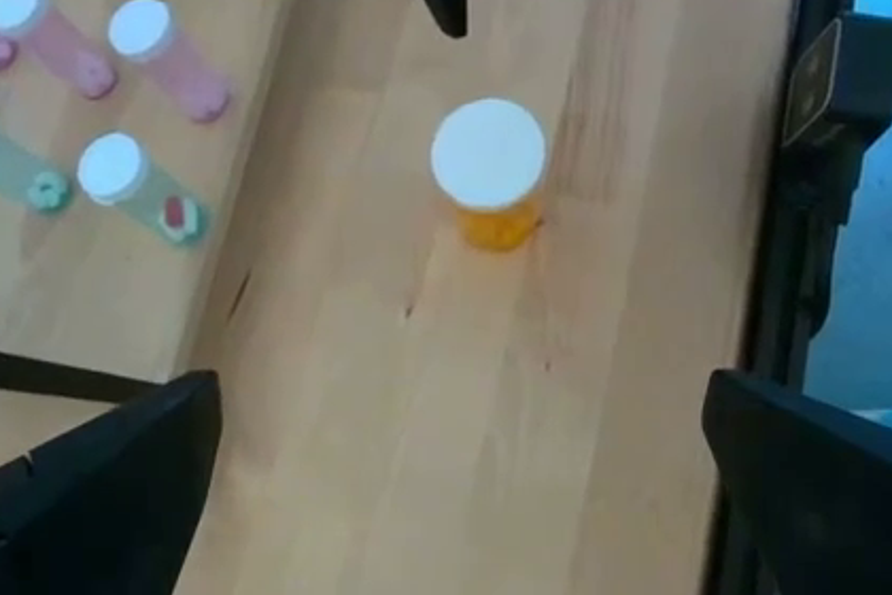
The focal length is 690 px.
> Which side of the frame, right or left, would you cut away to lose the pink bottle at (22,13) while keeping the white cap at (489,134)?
left
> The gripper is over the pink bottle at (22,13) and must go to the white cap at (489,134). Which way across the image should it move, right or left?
right
